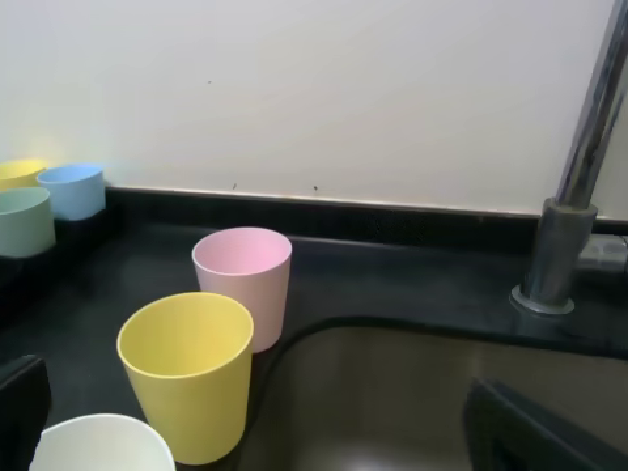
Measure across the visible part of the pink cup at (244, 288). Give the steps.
Actual size ≈ 7.0 cm
Endpoints: (198, 283), (287, 293)
Size in the image = √((287 − 198)² + (293 − 283)²) = 90 px
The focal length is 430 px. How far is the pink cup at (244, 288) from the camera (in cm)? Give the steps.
Depth = focal length × actual size / size in the image = 430 × 7.0 / 90 = 33.4 cm
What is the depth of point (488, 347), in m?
0.357
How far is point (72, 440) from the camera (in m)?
0.236
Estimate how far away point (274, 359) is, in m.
0.343
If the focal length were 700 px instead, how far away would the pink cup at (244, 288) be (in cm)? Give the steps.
Depth = focal length × actual size / size in the image = 700 × 7.0 / 90 = 54.4 cm
